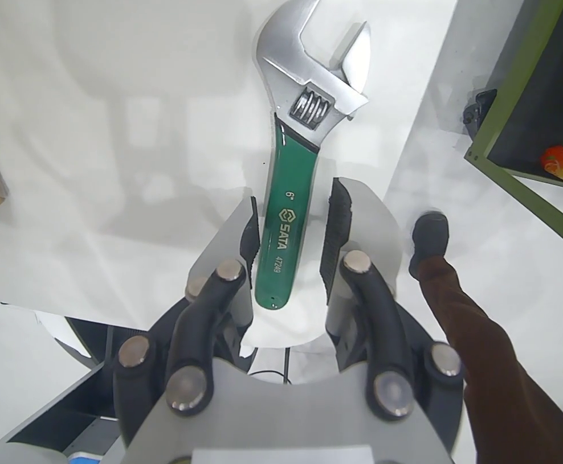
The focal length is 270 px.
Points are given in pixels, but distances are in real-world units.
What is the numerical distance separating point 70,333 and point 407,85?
86.1 centimetres

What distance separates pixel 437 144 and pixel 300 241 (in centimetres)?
72.5

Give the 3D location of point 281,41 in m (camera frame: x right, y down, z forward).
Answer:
(-0.001, -0.062, 0.084)

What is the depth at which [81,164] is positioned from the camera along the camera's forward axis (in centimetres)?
12.9

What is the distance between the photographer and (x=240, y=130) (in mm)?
111

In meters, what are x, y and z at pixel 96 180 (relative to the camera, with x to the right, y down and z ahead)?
(-0.091, -0.025, 0.134)

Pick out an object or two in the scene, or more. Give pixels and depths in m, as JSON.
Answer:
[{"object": "adjustable wrench", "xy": [307, 101], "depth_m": 0.093}, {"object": "table", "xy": [111, 82], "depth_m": 0.105}]

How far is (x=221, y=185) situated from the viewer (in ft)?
0.421

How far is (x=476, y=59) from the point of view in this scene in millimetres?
556

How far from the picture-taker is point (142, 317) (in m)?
0.199

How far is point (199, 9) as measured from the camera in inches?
3.38

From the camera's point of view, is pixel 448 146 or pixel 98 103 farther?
pixel 448 146

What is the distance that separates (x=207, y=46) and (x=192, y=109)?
24 millimetres

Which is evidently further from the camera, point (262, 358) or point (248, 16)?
point (262, 358)

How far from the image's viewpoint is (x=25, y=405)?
69.65 inches

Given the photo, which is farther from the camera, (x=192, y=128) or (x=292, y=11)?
(x=192, y=128)

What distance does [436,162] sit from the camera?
2.357 feet

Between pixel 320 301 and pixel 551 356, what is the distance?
178.2 cm
